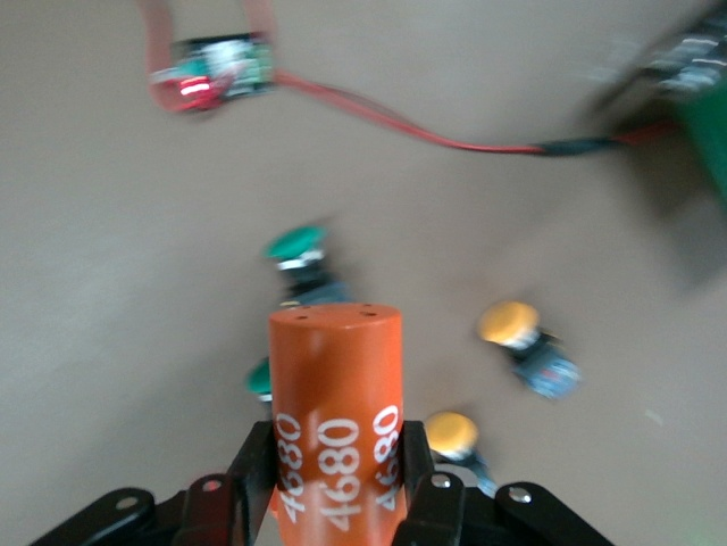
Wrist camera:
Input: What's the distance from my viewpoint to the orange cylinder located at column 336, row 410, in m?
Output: Looks like 0.131 m.
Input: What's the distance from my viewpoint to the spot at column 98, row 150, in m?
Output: Looks like 0.283 m.
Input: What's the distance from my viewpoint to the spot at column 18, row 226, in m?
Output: Looks like 0.290 m.
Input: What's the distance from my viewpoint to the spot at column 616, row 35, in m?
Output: Looks like 0.297 m.
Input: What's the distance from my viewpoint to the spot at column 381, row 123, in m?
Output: Looks like 0.298 m.
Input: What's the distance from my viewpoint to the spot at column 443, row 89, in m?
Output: Looks like 0.296 m.
